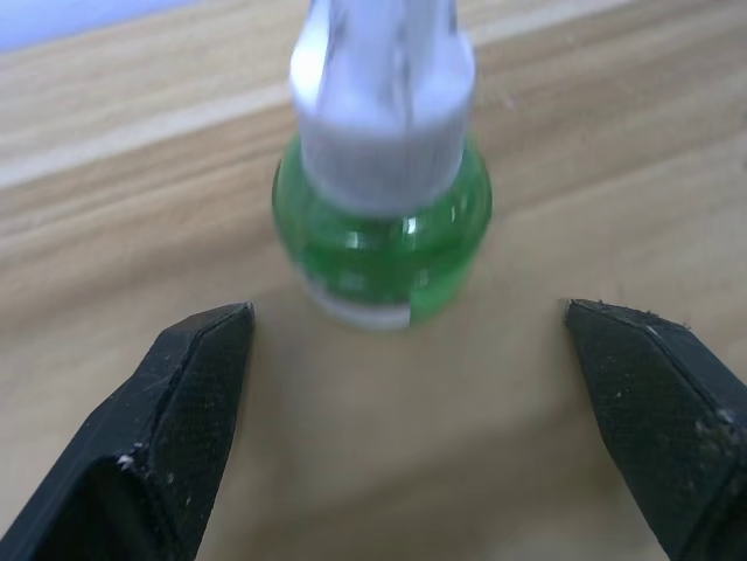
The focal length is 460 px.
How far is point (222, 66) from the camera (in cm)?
14.5
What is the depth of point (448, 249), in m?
0.083
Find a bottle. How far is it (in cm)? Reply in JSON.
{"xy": [382, 193], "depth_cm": 6.3}
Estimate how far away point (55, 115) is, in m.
0.138
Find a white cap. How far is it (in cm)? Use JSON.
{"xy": [367, 76], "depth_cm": 5.1}
